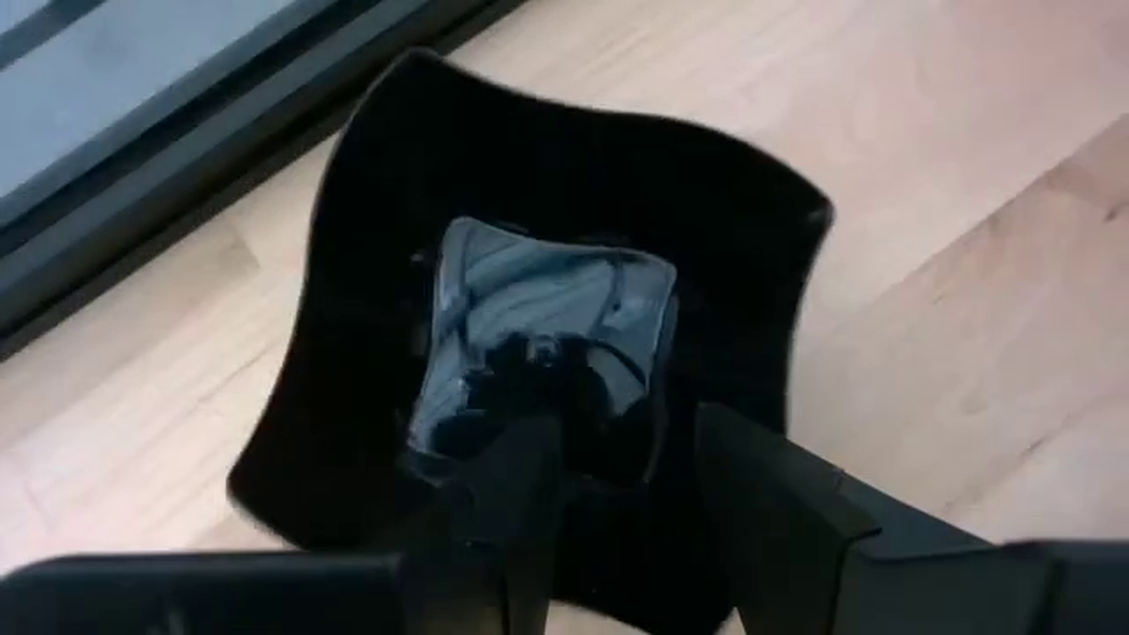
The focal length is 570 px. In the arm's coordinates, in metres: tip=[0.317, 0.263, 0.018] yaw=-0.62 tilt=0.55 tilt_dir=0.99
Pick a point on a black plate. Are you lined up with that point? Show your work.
Black plate: at (549, 265)
Where the gripper would land: (616, 425)
Gap right in the image ≈ -0.014 m
Gap up in the image ≈ 0.034 m
Image right, in the arm's axes = (cos(yaw), sin(yaw)) = (cos(-0.62), sin(-0.62)) = (0.814, -0.581)
Image up, in the arm's axes = (-sin(yaw), cos(yaw)) = (0.581, 0.814)
Move = gap right × image right + gap up × image up = -0.014 × (0.814, -0.581) + 0.034 × (0.581, 0.814) = (0.008, 0.036) m
Goal = tip + move = (0.317, 0.263) + (0.008, 0.036) = (0.325, 0.299) m
Distance to move = √(0.008² + 0.036²) = 0.037 m
Lined up (within 0.02 m)? 0.037 ≥ 0.02, so no
